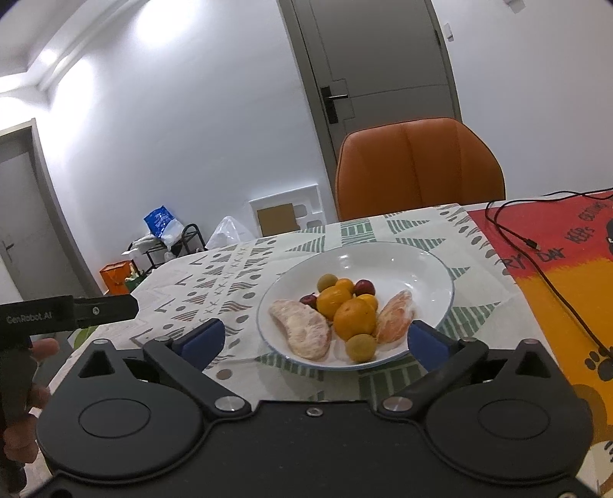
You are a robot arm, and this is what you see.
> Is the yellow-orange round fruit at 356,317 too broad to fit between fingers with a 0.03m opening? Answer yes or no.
yes
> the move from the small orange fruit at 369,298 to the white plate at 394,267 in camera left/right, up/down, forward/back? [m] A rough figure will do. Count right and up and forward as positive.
+0.04, +0.03, +0.05
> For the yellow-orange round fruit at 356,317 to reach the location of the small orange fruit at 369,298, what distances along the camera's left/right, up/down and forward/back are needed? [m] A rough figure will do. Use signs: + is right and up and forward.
+0.02, +0.01, +0.04
